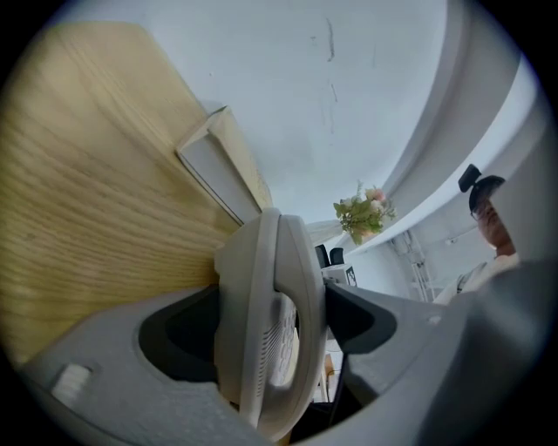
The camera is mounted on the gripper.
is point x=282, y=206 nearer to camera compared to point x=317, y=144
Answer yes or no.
No
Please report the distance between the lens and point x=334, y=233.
Its depth is about 359 mm.
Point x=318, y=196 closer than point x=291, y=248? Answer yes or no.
No
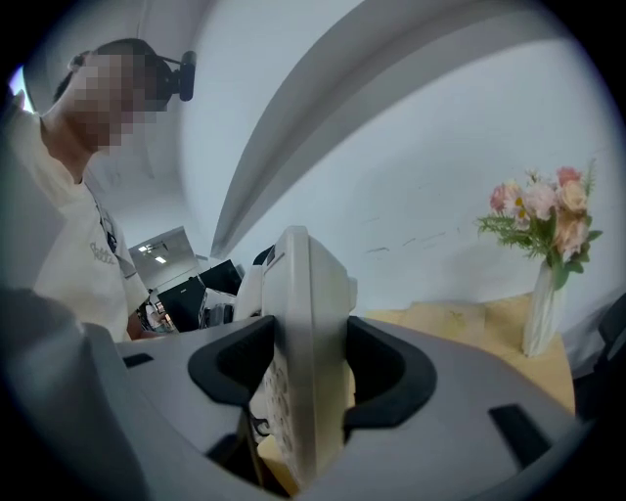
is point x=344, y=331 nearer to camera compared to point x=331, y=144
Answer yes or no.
Yes
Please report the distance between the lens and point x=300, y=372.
Its depth is about 68 mm.
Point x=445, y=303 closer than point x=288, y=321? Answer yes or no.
No
